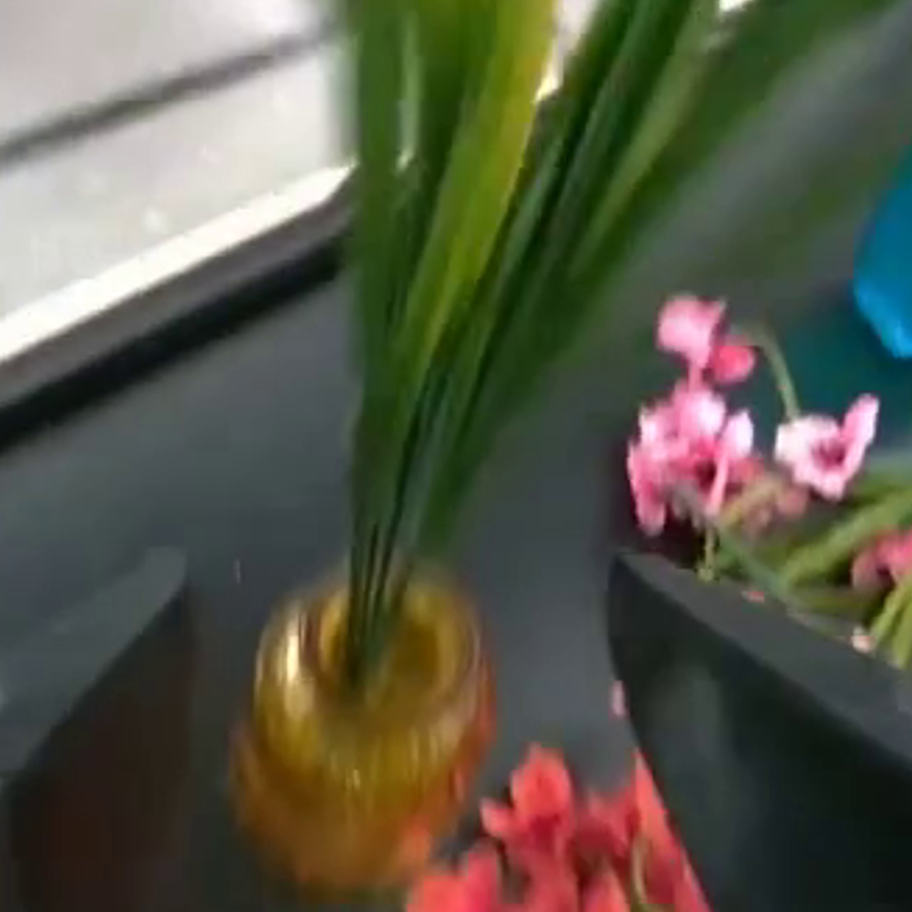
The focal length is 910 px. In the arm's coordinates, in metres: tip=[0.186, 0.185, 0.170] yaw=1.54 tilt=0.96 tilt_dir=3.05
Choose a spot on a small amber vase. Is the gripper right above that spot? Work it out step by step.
Small amber vase: at (361, 732)
Going straight down, the gripper lands at: (341, 779)
Error right in the image: about 0.003 m
Error up in the image: about 0.007 m
Image right, in the arm's axes = (cos(yaw), sin(yaw)) = (cos(1.54), sin(1.54)) = (0.031, 1.000)
Image up, in the arm's axes = (-sin(yaw), cos(yaw)) = (-1.000, 0.031)
Move = error right * image right + error up * image up = 0.003 * (0.031, 1.000) + 0.007 * (-1.000, 0.031) = (-0.007, 0.003) m
Target = tip + move = (0.186, 0.185) + (-0.007, 0.003) = (0.179, 0.188) m
Length of the move = sqrt((-0.007)^2 + 0.003^2) = 0.008 m
Lined up (within 0.02 m)? 0.008 < 0.02, so yes
